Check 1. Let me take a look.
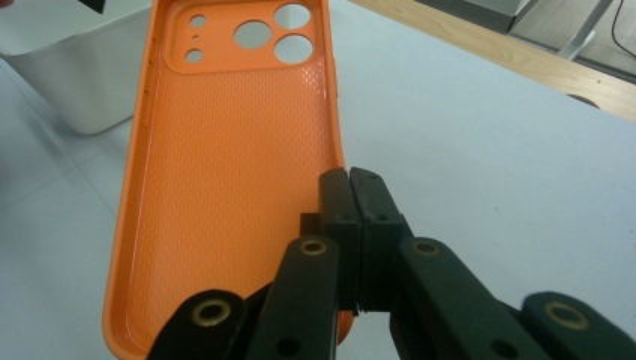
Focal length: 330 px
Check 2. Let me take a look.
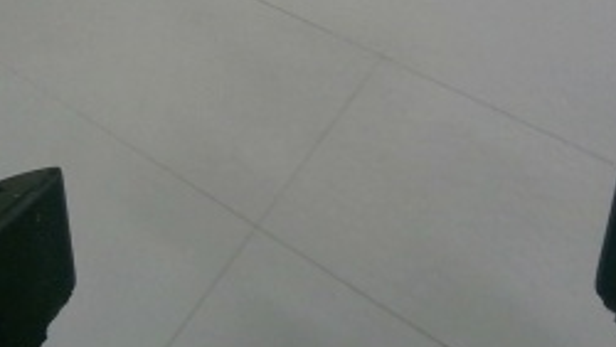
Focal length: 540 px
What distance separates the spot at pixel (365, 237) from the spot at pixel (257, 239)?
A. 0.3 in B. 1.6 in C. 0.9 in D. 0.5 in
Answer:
B
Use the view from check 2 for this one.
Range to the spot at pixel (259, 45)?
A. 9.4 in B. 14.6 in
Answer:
A
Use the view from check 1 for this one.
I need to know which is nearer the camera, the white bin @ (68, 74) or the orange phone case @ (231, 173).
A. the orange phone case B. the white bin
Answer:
A
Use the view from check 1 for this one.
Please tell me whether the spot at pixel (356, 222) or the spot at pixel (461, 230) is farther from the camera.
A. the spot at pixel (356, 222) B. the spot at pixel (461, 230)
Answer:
B
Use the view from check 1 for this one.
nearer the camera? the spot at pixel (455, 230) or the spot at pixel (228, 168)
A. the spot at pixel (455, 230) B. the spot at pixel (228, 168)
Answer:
B
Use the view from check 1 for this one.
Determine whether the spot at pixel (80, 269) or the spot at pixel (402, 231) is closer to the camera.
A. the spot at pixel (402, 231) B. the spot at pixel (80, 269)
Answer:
A
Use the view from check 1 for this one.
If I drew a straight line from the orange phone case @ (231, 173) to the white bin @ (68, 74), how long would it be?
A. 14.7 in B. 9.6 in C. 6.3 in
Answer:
B
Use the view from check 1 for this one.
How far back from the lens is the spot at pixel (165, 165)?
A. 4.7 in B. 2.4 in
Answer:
A
